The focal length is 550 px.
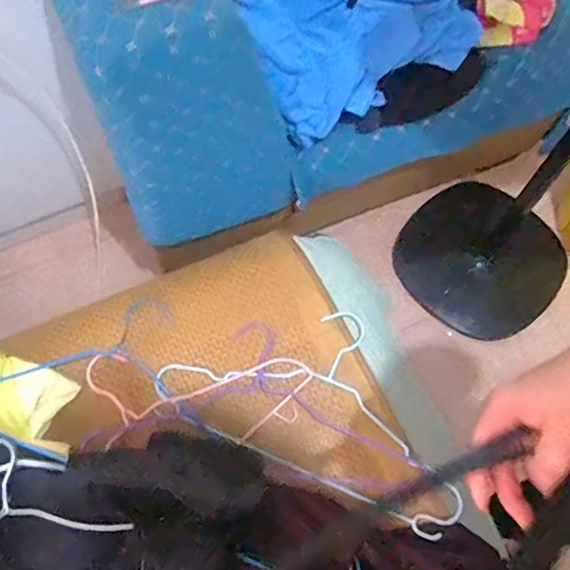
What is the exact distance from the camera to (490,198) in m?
1.442

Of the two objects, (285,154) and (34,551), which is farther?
(285,154)

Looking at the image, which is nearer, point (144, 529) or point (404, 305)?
point (144, 529)

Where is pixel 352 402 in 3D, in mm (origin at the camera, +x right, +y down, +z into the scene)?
(92, 165, 748)

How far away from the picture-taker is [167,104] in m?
0.773

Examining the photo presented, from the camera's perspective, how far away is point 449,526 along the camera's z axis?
694 millimetres

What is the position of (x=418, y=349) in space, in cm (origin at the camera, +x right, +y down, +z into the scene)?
(31.6, 16.2, 132.4)

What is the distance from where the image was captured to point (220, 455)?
69.3cm

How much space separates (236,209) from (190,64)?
1.094 feet

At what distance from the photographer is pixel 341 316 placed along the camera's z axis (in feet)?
2.617

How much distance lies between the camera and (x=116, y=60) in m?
0.695

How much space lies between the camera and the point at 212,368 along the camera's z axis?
76.4 cm

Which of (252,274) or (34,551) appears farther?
(252,274)

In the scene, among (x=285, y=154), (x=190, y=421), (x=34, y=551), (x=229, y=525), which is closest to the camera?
(x=34, y=551)

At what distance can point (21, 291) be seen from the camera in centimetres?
137.7

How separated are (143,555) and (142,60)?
0.599m

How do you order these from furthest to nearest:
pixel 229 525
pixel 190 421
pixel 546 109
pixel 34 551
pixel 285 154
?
1. pixel 546 109
2. pixel 285 154
3. pixel 190 421
4. pixel 229 525
5. pixel 34 551

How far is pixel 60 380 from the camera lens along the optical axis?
72.2 centimetres

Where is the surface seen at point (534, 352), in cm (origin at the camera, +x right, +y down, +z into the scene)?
(57.1, 16.5, 129.2)

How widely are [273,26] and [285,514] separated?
80.2 centimetres

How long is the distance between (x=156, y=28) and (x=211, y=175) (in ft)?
0.906

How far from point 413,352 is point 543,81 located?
0.623 meters

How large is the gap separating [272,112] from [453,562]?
0.715m
